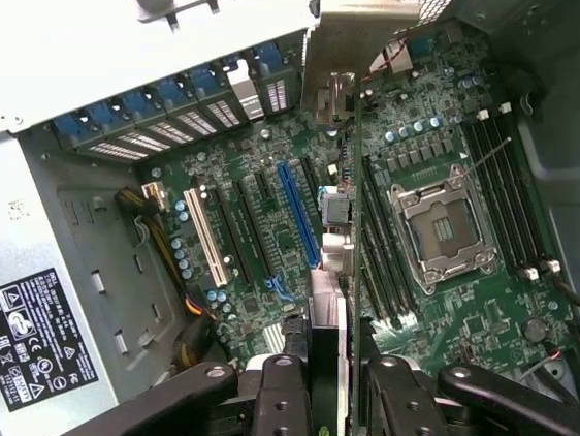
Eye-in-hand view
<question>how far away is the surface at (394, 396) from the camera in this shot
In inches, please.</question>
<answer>3.6 in</answer>
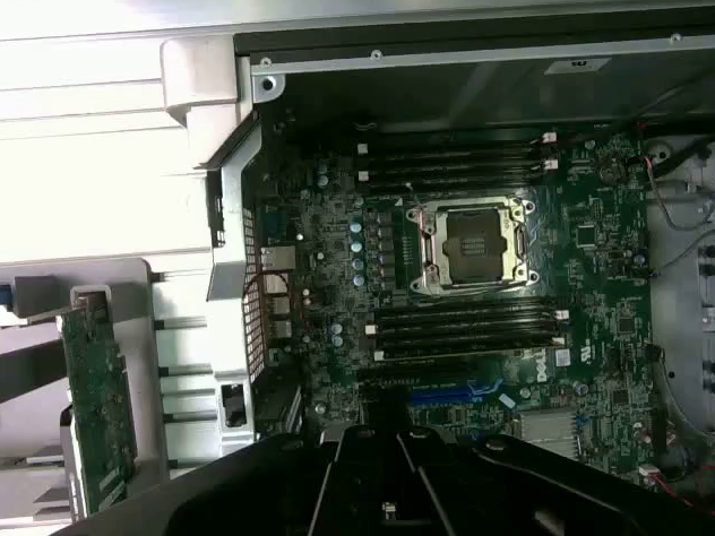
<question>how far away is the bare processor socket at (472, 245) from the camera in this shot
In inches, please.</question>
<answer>13.8 in</answer>
